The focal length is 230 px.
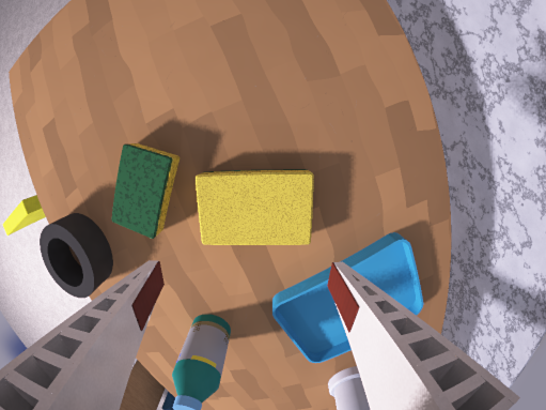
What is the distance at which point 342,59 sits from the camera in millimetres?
212

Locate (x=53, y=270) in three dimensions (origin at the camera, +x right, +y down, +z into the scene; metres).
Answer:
(-0.315, 0.090, 0.222)

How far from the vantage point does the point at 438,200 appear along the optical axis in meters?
0.253

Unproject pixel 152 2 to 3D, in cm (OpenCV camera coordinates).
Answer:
(-13.5, -25.1, 18.3)

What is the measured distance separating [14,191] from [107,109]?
2.071 metres

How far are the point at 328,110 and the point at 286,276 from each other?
0.195 m

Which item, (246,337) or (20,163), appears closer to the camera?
(246,337)

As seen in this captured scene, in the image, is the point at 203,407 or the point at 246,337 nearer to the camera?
the point at 246,337

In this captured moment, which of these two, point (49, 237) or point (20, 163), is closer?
point (49, 237)

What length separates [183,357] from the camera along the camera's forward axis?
216 millimetres

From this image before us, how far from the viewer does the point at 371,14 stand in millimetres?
195

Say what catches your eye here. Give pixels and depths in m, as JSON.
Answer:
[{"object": "sponge", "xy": [255, 207], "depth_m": 0.226}, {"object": "tray", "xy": [318, 307], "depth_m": 0.286}, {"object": "bottle", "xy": [200, 363], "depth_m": 0.208}]

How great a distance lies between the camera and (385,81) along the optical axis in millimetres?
217

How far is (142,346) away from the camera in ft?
1.037

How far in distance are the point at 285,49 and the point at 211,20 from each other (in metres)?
0.090

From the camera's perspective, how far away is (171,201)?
24.9 cm

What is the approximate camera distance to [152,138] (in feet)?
0.755

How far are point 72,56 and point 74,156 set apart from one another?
150 mm
